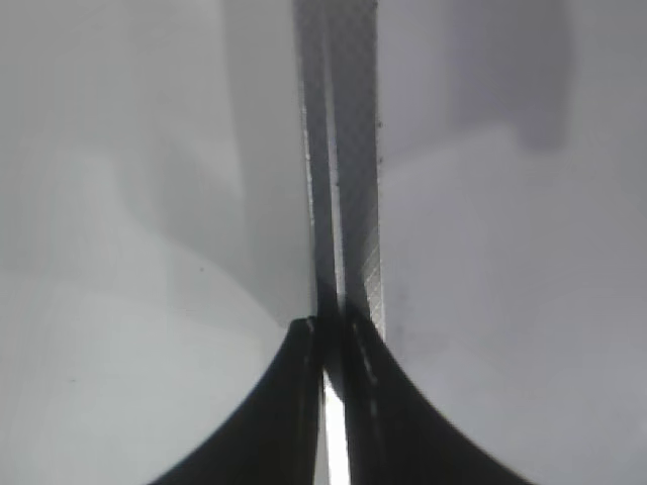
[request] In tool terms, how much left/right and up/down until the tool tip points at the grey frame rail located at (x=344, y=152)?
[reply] Right: 0.2 centimetres, then up: 5.2 centimetres
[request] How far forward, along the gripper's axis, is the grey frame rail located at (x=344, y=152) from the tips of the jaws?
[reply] 1.1 centimetres
